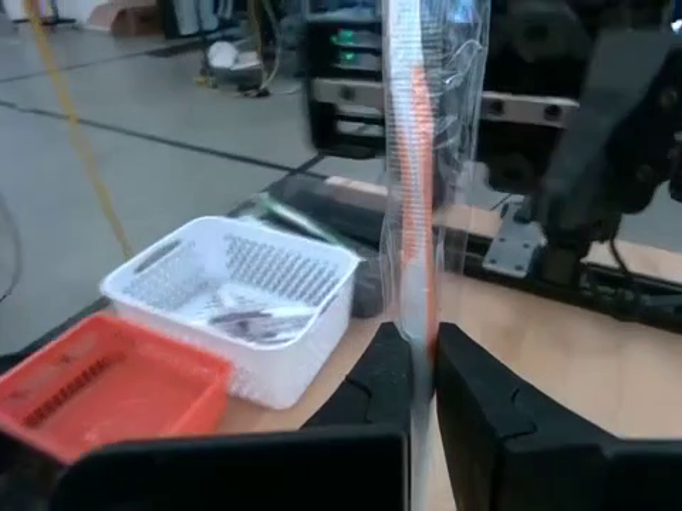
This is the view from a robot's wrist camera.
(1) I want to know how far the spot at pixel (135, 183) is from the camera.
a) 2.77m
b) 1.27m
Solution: a
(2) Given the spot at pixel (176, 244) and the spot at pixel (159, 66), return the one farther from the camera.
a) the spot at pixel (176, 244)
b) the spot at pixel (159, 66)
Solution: b
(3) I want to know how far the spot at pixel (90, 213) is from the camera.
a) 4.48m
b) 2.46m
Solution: b
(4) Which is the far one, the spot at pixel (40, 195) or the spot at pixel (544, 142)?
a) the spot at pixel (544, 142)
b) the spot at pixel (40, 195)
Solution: b
